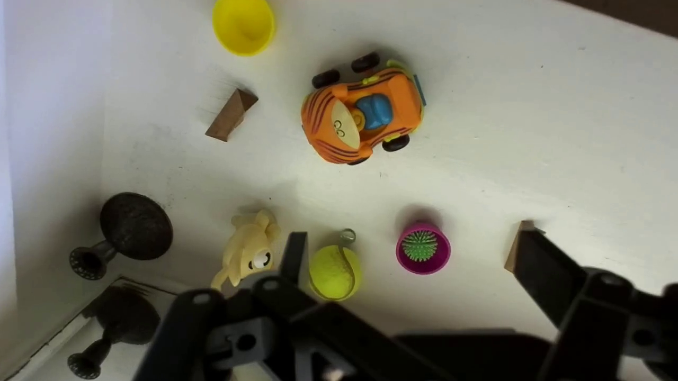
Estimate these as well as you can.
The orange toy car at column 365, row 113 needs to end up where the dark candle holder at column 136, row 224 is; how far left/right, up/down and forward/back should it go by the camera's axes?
287 millimetres to the left, 115 millimetres down and 143 millimetres forward.

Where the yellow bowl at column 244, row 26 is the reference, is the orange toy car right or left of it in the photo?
Right.

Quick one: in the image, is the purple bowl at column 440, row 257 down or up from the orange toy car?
Down.

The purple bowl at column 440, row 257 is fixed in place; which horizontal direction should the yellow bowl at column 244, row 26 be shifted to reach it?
Right.

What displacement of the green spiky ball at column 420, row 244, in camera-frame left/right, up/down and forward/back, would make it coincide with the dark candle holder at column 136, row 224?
355 millimetres to the left, 18 millimetres up and 60 millimetres forward.

